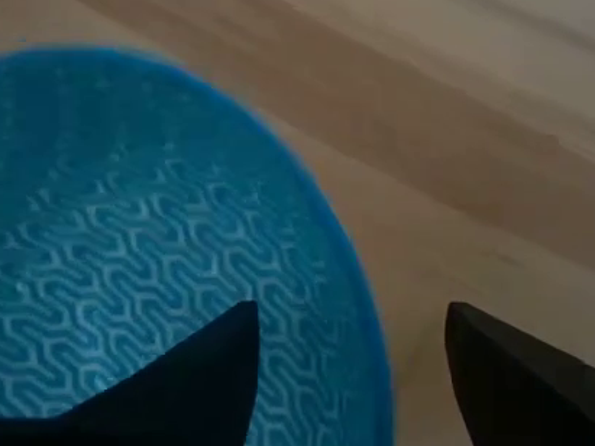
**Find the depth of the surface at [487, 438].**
That's 8.3 centimeters.

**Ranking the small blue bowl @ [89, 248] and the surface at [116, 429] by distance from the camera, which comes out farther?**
The small blue bowl @ [89, 248].

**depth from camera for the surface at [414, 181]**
I'd estimate 12.5 centimeters.

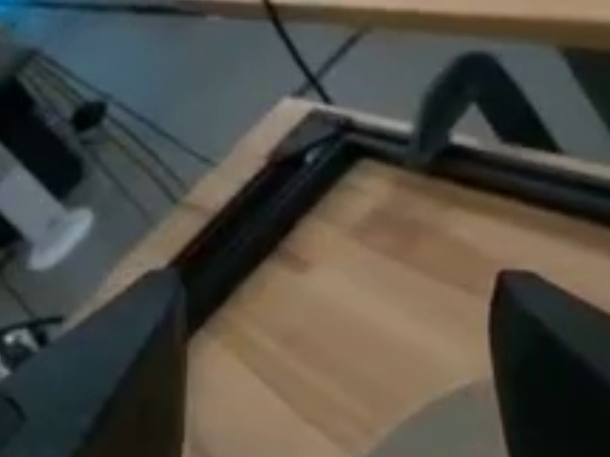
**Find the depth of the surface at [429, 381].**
That's 51.3 centimeters.

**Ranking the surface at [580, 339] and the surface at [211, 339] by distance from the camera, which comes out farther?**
The surface at [211, 339].

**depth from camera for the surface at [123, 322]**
I'd estimate 8.7 centimeters.

